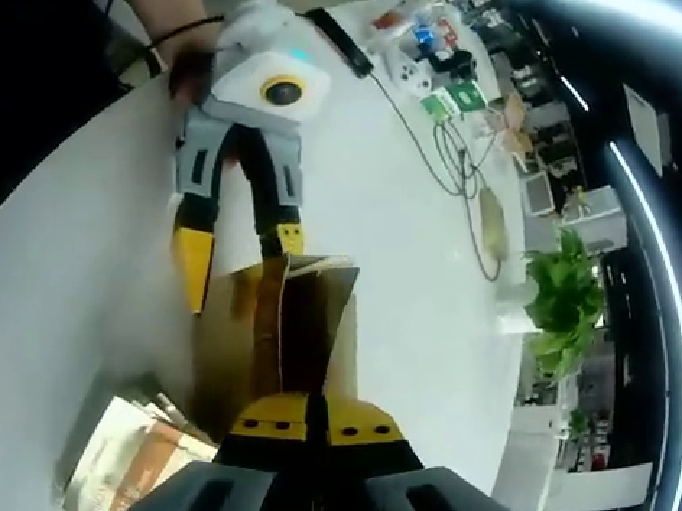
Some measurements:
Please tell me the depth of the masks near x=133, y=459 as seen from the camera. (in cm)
13.4 centimetres
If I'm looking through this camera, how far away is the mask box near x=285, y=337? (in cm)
12.0 centimetres
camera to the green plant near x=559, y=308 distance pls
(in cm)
58.2 centimetres
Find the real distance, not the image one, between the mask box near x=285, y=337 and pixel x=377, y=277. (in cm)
29.0 centimetres
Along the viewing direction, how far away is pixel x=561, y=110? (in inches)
162.5 inches
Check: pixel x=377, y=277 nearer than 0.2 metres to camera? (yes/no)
No
